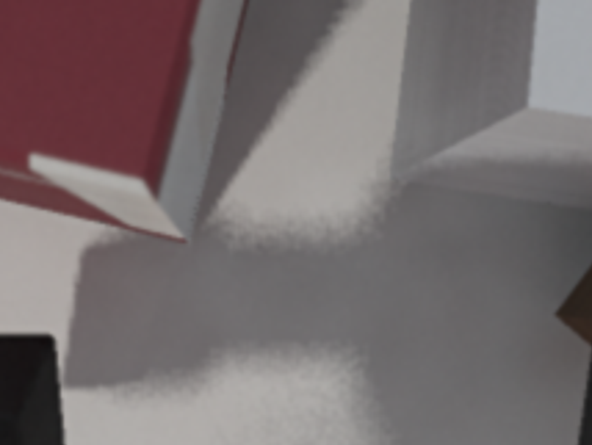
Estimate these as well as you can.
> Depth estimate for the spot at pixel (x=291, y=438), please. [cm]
14.2 cm
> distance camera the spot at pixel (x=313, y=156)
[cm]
14.6 cm
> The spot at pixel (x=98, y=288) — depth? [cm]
14.0 cm
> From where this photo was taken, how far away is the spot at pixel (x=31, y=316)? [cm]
13.8 cm
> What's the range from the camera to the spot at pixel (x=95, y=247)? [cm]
14.0 cm
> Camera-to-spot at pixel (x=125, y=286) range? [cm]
14.0 cm
